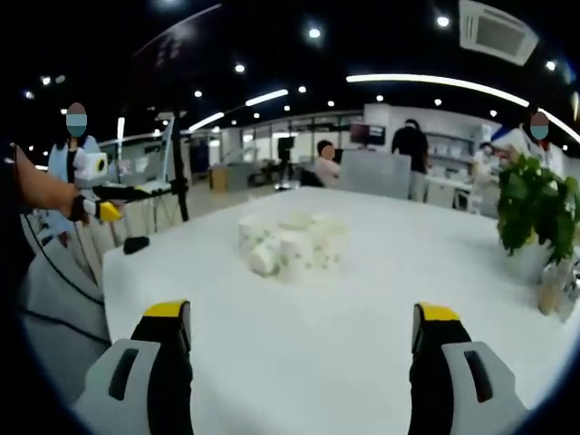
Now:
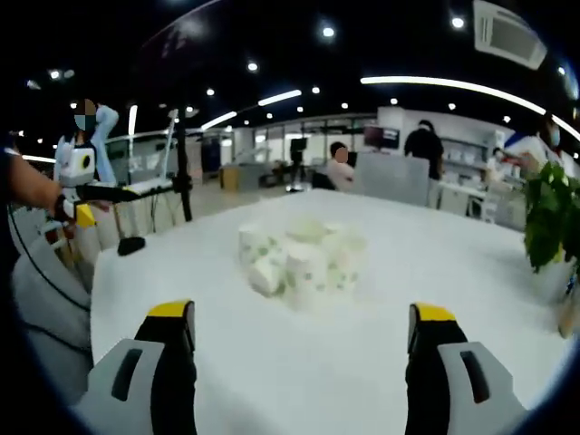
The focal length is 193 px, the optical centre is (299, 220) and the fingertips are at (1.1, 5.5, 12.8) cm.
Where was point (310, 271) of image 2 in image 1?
[299, 252]
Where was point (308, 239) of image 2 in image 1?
[298, 228]
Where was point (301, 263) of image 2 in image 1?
[291, 245]
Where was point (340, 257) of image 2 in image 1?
[324, 242]
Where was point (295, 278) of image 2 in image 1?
[288, 258]
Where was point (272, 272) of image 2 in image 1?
[268, 255]
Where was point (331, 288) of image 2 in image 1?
[317, 267]
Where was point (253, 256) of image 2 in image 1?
[251, 244]
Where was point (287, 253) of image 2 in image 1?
[280, 239]
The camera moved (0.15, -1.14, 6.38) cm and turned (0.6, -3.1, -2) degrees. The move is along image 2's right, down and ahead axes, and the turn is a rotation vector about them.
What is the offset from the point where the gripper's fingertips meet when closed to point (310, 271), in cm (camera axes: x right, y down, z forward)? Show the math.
Same point in image 1: (299, 252)
Lens distortion: too large to triangulate
Depth by eye ≈ 23.8 cm
Right of the camera ≈ 1.4 cm
Down from the camera ≈ 6.5 cm
Offset = (right, down, depth) - fingertips = (1.4, 6.5, 23.8) - (1.1, 5.5, 12.8) = (0.3, 1.0, 11.0) cm
Between the fingers? no
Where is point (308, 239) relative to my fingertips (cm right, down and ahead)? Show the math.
Same point in image 1: (298, 228)
Lens distortion: small
Without the rotation = (298, 228) rotated by (-0.6, 3.1, 2) degrees = (308, 230)
Parallax in y = 230 - 239 = -9 px, too small to triangulate
Depth by eye ≈ 32.8 cm
Right of the camera = (x - centre x) * depth / focal length = (308 - 299) * 32.8 / 193 = 1.5 cm
Down from the camera = (y - centre y) * depth / focal length = (239 - 220) * 32.8 / 193 = 3.2 cm
Offset = (right, down, depth) - fingertips = (1.5, 3.2, 32.8) - (1.1, 5.5, 12.8) = (0.4, -2.3, 20.0) cm
Between the fingers? no
